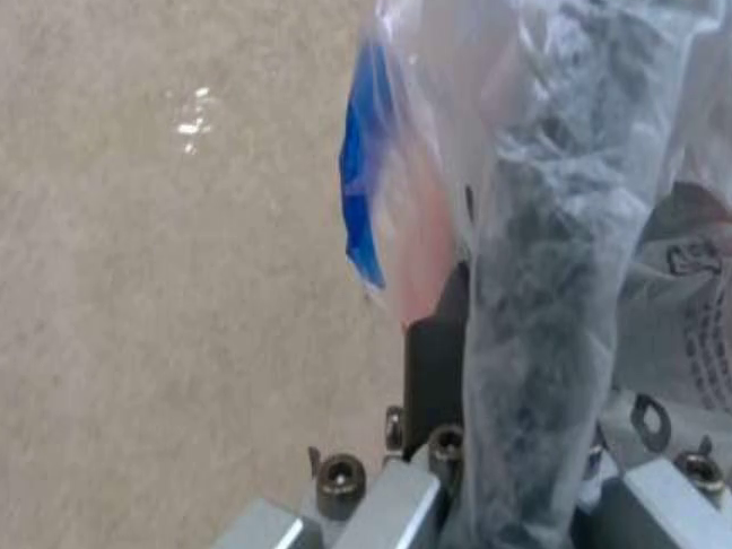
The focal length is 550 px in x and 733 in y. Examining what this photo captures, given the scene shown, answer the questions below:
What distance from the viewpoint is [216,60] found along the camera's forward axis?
483 mm

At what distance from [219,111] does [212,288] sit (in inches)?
4.45

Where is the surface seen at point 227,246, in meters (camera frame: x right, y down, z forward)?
(-0.107, -0.016, 0.448)

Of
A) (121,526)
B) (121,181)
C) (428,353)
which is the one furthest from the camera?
(121,181)

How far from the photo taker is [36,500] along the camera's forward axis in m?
0.402

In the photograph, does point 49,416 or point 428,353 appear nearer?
point 428,353

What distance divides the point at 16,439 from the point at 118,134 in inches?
7.22

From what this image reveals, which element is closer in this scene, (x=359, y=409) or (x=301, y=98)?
(x=359, y=409)

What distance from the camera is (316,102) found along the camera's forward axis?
48.1 centimetres

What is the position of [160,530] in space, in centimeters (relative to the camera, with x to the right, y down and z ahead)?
(-14.4, 13.7, 40.3)

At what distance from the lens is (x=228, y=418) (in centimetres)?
42.1

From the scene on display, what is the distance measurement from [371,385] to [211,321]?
0.127 m

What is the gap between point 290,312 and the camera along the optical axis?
0.441 m

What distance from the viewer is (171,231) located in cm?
44.7

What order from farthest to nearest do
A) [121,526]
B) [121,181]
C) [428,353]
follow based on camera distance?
[121,181], [121,526], [428,353]

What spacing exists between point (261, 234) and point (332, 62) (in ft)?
0.433

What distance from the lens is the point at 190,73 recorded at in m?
0.478

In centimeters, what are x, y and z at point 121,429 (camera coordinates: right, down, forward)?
(-17.5, 8.4, 41.5)

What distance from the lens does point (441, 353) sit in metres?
0.116

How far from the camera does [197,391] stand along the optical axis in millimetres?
424

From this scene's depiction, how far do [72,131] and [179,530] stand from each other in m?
0.244

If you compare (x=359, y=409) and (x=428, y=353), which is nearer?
(x=428, y=353)

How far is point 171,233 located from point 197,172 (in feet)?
0.139
